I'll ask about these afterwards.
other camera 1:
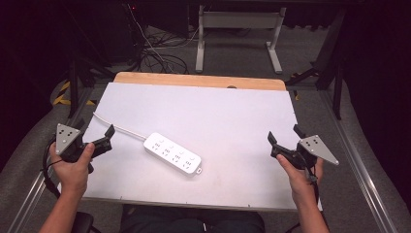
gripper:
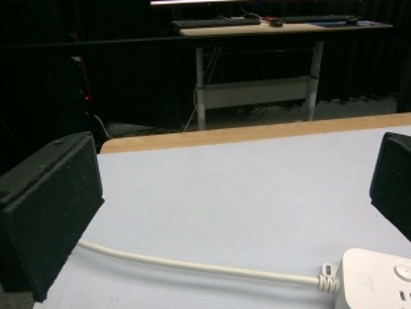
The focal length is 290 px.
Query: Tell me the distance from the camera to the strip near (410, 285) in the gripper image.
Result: 8.1 inches
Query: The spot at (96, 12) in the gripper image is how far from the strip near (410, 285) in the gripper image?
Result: 81.4 inches
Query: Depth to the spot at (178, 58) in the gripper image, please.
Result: 77.8 inches
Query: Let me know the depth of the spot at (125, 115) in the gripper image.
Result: 85.1 inches
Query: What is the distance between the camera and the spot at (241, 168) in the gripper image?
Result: 16.6 inches
